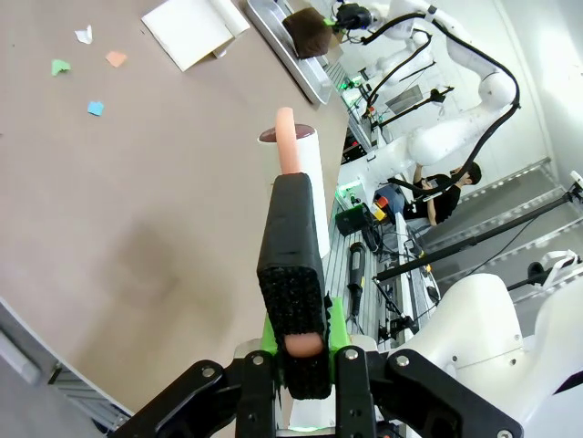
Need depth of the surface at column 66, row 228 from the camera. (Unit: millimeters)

That's 197 millimeters.

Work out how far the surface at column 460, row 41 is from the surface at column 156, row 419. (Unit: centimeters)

My estimate is 109.6 centimeters.

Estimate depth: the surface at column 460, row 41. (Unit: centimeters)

About 79.1 centimeters from the camera.

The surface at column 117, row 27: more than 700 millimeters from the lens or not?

nope

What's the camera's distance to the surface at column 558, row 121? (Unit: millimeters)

2864 millimeters, roughly.

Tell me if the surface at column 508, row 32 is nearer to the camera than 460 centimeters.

yep

